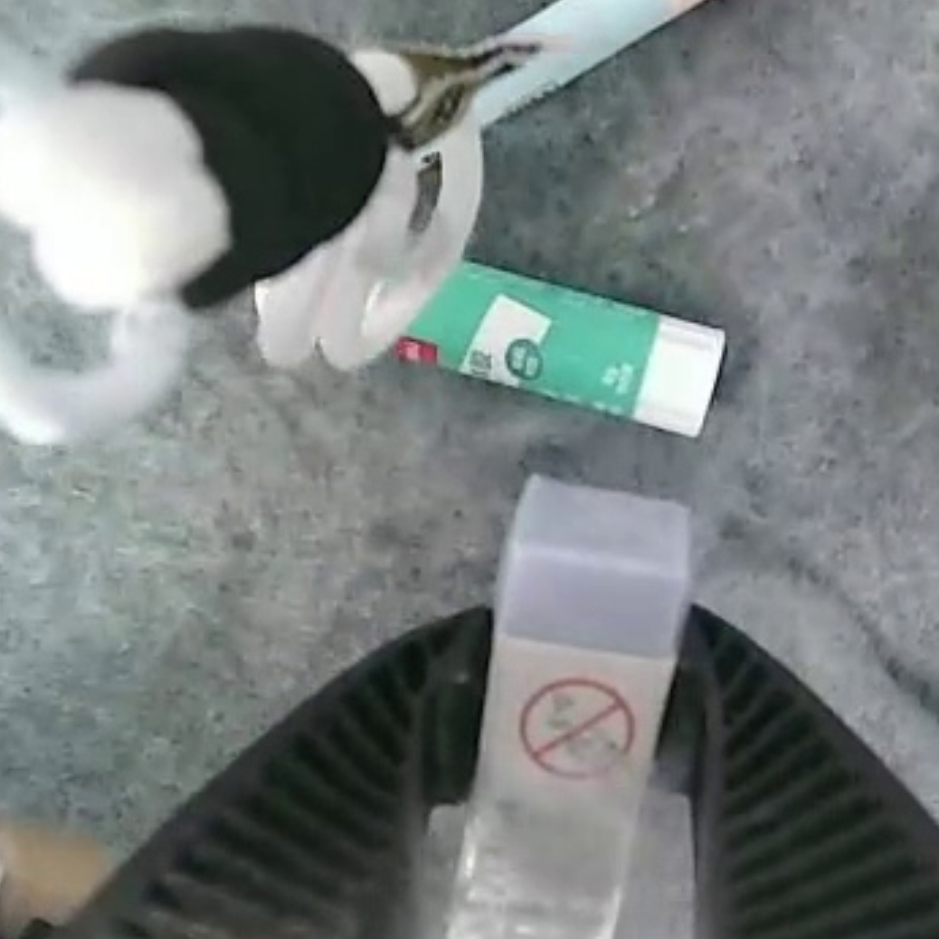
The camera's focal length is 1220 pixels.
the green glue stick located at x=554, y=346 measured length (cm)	5
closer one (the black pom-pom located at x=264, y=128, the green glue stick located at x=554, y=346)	black pom-pom
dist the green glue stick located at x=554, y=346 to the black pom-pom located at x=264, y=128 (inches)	4
